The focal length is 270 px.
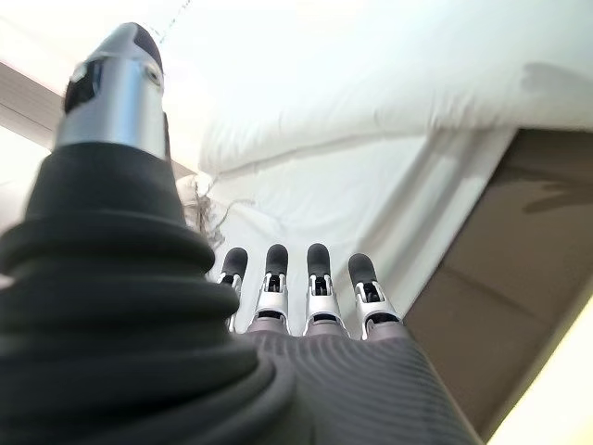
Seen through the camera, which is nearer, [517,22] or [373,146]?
[517,22]

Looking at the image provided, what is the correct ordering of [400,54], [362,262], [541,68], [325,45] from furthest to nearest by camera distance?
1. [325,45]
2. [400,54]
3. [541,68]
4. [362,262]

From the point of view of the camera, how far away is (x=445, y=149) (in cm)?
47.0

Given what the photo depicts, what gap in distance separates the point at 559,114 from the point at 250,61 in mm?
959

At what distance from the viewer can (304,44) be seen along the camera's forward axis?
2.481 feet

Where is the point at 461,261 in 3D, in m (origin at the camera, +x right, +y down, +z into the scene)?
(0.332, 0.061, 0.482)

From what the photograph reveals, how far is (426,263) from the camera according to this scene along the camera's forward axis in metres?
0.515

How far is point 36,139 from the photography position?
234.5 cm

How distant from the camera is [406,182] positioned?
0.477 m

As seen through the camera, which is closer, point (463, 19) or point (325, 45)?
point (463, 19)

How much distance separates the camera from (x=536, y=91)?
0.347 m

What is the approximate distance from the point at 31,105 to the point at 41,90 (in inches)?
8.71

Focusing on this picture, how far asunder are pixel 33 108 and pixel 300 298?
3.121 meters

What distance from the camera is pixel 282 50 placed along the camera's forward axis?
0.859m

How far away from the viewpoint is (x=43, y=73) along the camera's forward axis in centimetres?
252.0

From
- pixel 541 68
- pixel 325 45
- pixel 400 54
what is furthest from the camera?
pixel 325 45

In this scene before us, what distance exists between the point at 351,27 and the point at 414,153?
1.156 feet

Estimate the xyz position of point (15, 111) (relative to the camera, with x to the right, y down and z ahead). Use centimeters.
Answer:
(-218.5, -98.4, 229.6)

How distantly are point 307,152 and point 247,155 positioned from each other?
26.4cm

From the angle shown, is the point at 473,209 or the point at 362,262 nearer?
the point at 362,262

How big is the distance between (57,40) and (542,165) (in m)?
3.469

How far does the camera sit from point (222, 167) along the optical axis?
1108 mm

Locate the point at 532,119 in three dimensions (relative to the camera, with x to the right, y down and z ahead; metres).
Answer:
(0.354, -0.148, 0.368)
